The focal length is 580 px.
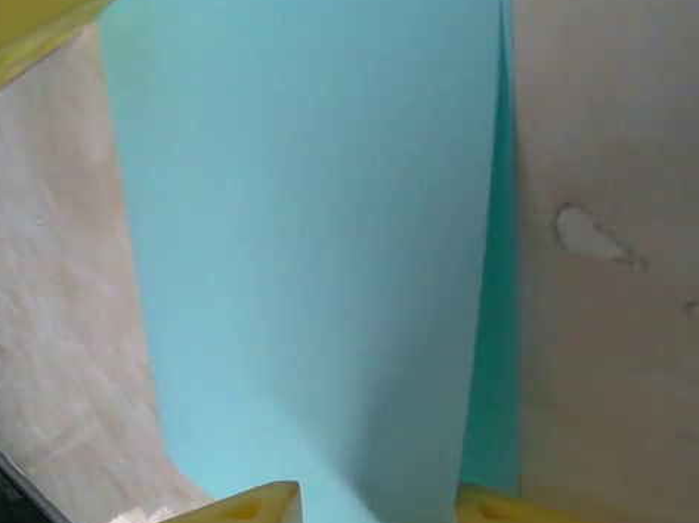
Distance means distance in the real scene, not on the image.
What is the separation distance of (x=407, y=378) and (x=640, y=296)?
4.2 centimetres

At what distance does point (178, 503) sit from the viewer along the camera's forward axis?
7.49 inches

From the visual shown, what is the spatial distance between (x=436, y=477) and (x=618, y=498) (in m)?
0.031

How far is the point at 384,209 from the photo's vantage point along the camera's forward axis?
91mm

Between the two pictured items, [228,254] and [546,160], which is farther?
[228,254]

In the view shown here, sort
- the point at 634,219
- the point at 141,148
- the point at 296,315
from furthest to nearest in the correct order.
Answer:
1. the point at 141,148
2. the point at 296,315
3. the point at 634,219

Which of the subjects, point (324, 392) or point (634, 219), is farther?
point (324, 392)

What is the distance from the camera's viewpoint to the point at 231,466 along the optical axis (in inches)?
6.03

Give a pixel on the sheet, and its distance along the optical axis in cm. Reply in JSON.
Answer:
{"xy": [309, 197], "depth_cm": 10.2}

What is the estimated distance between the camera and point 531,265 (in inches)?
3.02

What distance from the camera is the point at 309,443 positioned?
4.87 inches

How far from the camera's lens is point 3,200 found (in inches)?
8.29

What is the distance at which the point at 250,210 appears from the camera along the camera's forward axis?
11.4 centimetres

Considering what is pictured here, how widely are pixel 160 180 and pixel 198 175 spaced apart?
0.64 inches

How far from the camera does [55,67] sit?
15.2cm

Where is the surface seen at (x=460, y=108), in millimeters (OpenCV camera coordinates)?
(15, -20, 77)

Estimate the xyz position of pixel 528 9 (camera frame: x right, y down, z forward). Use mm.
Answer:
(21, -29, 67)
